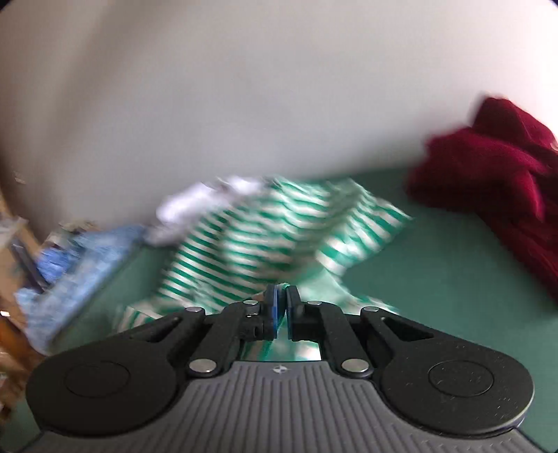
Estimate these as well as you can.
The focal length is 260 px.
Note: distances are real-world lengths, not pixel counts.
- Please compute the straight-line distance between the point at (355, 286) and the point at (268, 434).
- 0.207 metres
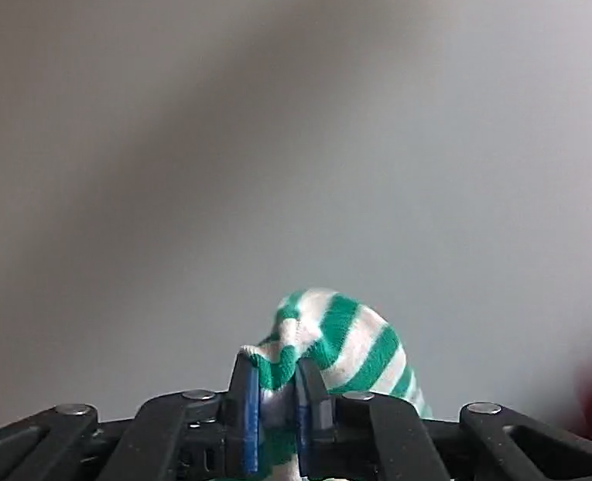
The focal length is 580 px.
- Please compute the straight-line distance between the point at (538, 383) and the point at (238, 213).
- 0.394 metres
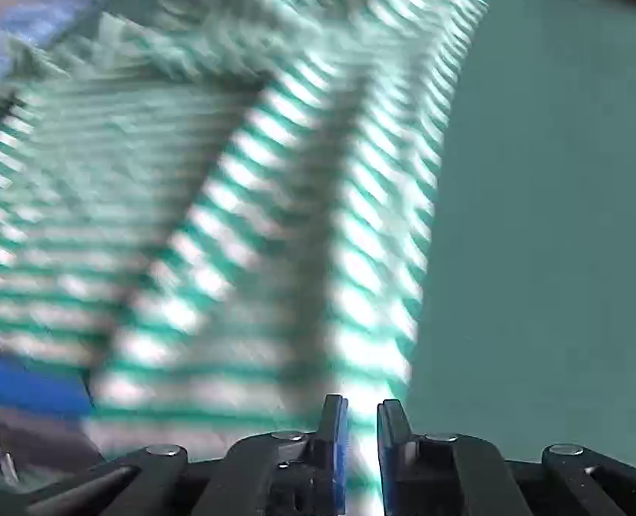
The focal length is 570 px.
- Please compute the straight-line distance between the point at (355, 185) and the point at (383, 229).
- 0.034 metres
